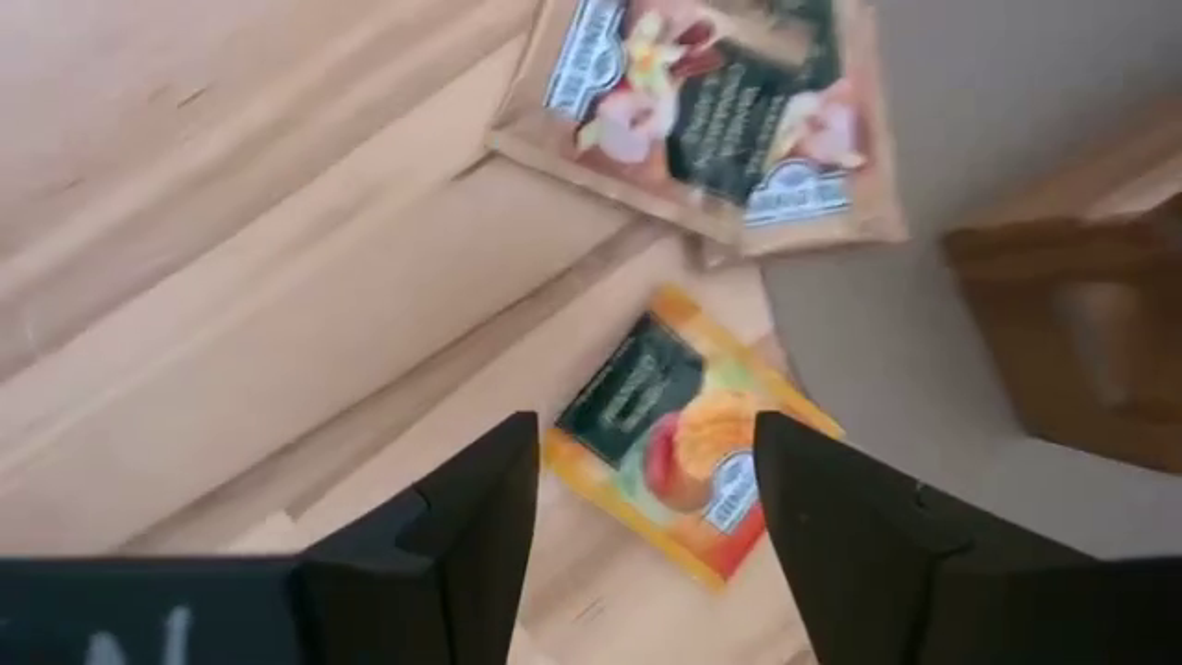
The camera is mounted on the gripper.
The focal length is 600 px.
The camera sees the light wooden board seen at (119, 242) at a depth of 15 centimetres.
